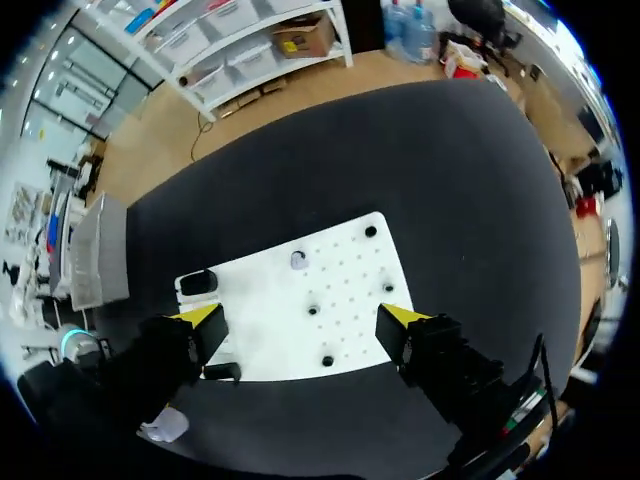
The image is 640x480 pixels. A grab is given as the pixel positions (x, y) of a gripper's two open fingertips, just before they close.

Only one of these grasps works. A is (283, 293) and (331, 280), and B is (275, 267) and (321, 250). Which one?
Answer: B

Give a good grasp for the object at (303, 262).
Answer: [[287, 255], [315, 268]]

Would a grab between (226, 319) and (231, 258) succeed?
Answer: No

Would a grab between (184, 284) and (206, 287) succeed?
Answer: No

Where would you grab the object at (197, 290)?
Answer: [[201, 266], [207, 302]]

